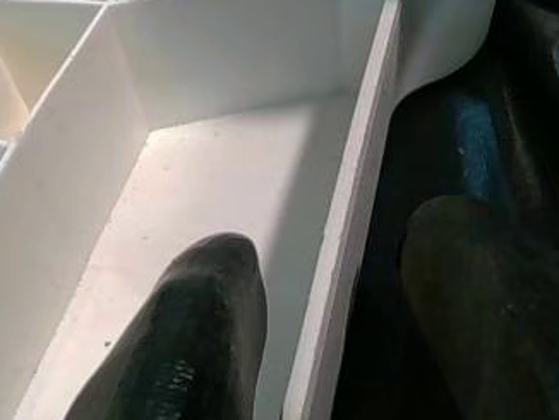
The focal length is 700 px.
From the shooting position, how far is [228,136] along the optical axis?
0.16m

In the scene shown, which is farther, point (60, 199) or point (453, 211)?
point (60, 199)

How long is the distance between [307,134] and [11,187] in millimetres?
64

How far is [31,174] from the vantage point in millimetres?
123

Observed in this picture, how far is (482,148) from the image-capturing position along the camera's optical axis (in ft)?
0.47

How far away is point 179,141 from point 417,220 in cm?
7.4

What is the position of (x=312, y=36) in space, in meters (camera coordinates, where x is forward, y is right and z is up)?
(0.143, 0.007, 0.036)

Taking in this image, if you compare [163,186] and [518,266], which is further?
[163,186]

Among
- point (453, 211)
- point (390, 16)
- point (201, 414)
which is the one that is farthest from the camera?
point (390, 16)

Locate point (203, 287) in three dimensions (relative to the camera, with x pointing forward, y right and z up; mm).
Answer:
(78, -8, -8)

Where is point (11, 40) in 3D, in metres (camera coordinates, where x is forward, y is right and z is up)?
(0.151, -0.059, 0.037)

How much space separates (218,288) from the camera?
0.257 ft

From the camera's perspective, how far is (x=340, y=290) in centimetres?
8.4

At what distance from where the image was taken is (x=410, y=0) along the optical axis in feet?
0.46

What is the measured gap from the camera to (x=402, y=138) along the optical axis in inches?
5.84

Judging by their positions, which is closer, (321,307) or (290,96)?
(321,307)

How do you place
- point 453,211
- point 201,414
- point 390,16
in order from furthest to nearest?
point 390,16 > point 453,211 > point 201,414

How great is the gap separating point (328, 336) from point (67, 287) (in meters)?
0.07

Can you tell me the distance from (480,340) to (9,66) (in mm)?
123

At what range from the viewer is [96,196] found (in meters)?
0.14

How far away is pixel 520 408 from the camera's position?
65 millimetres

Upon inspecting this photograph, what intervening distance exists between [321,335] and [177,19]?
91mm

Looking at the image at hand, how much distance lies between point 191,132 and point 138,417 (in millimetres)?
106
